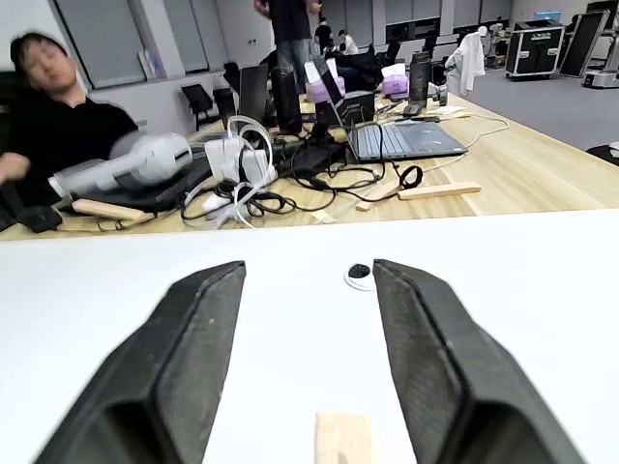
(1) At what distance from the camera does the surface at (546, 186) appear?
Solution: Around 470 mm.
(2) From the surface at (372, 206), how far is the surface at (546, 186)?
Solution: Around 277 mm.
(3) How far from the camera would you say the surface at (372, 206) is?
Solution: Around 488 mm.
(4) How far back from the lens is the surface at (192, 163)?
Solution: Around 751 mm.
